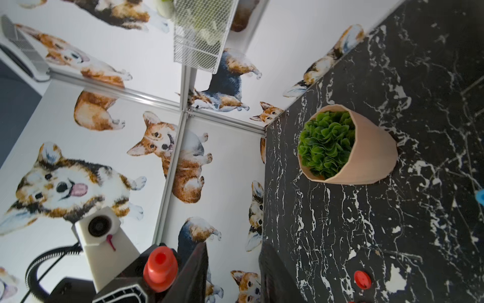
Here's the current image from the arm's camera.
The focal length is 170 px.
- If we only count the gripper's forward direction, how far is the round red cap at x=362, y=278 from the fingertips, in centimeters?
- 12 cm
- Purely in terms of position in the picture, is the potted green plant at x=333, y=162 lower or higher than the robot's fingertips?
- higher
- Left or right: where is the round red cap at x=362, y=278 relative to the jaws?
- right
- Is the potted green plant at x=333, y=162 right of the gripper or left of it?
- right
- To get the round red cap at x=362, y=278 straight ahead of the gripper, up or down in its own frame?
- down
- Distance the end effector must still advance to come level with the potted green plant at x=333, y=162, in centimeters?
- 20 cm
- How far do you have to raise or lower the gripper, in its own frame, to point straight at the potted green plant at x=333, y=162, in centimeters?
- down: 6 cm
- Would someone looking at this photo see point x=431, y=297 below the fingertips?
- yes
